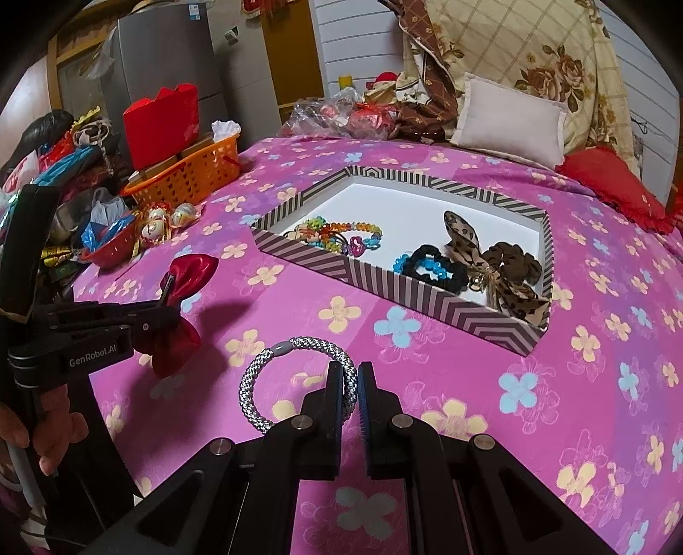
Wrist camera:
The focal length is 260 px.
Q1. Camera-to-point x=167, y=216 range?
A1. 42.9 cm

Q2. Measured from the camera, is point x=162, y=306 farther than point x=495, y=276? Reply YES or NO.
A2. NO

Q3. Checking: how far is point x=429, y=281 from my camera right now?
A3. 22.3 cm

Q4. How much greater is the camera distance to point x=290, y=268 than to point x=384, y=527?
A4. 17.8 cm

